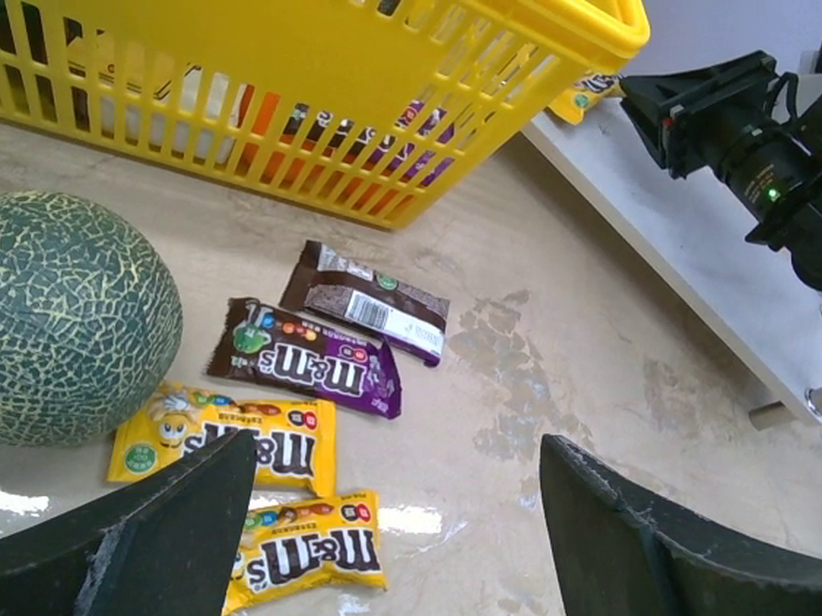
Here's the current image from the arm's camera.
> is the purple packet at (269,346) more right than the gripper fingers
No
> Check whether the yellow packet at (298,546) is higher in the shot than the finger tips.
No
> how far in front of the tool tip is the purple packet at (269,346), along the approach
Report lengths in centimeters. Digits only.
17.2
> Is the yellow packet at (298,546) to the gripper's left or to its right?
left
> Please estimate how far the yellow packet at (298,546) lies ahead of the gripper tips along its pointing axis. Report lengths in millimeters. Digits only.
53
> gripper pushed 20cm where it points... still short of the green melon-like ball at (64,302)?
No
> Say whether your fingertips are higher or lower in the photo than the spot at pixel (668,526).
Higher
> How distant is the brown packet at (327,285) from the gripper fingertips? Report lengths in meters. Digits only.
0.286
